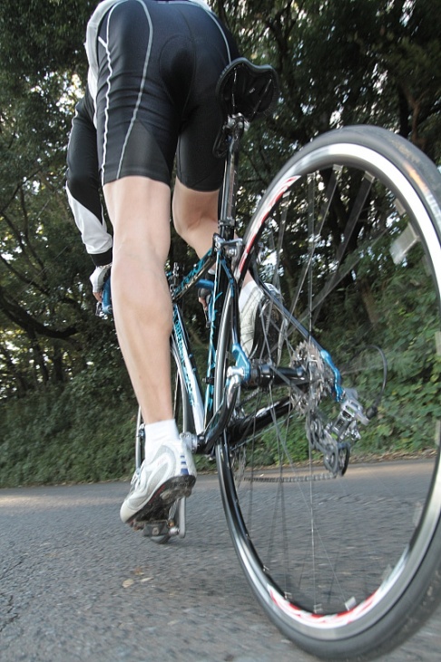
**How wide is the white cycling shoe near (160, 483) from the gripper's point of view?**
0.4 feet.

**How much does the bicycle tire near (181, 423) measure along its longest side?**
1.8 feet.

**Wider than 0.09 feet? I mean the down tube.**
Yep.

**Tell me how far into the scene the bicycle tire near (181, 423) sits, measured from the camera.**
7.7 feet.

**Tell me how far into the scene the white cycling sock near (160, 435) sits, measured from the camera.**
5.9 feet.

